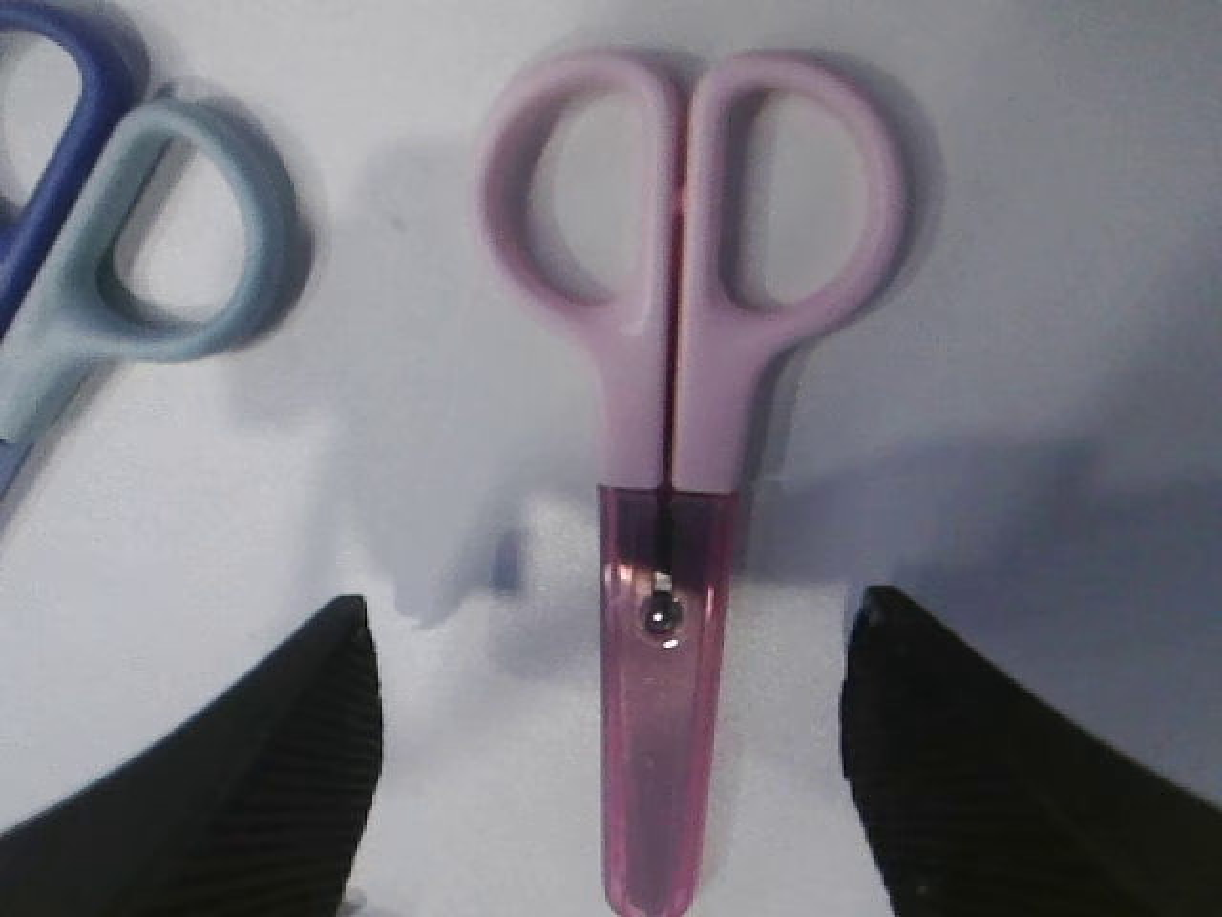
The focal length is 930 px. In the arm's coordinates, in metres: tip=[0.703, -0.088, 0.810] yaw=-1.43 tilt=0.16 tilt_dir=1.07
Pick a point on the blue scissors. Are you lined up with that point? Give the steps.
Blue scissors: pixel (69, 316)
Spot straight below the gripper: (611, 589)
Gap right in the image ≈ -0.072 m
Gap up in the image ≈ 0.035 m
Image right, in the arm's axes = (cos(yaw), sin(yaw)) = (cos(-1.43), sin(-1.43)) = (0.140, -0.990)
Image up, in the arm's axes = (-sin(yaw), cos(yaw)) = (0.990, 0.140)
Move = gap right × image right + gap up × image up = -0.072 × (0.140, -0.990) + 0.035 × (0.990, 0.140) = (0.025, 0.076) m
Target = tip + move = (0.703, -0.088) + (0.025, 0.076) = (0.728, -0.012) m
Length of the move = √(0.025² + 0.076²) = 0.080 m
Lined up (within 0.02 m)? 0.080 ≥ 0.02, so no
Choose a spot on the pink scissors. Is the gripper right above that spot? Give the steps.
Pink scissors: pixel (680, 352)
Spot straight below the gripper: (611, 589)
Gap right in the image ≈ 0.009 m
Gap up in the image ≈ 0.033 m
Image right, in the arm's axes = (cos(yaw), sin(yaw)) = (cos(-1.43), sin(-1.43)) = (0.140, -0.990)
Image up, in the arm's axes = (-sin(yaw), cos(yaw)) = (0.990, 0.140)
Move = gap right × image right + gap up × image up = 0.009 × (0.140, -0.990) + 0.033 × (0.990, 0.140) = (0.034, -0.004) m
Target = tip + move = (0.703, -0.088) + (0.034, -0.004) = (0.737, -0.092) m
Length of the move = √(0.034² + (-0.004)²) = 0.034 m
Lined up (within 0.02 m)? 0.034 ≥ 0.02, so no
